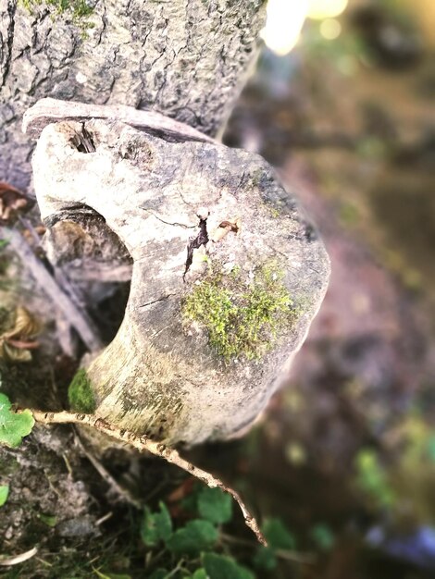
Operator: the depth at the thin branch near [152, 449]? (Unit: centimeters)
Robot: 44.7
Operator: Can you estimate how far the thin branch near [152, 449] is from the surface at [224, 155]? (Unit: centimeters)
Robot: 17.9
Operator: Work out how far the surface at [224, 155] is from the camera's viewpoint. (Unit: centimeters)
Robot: 44.8
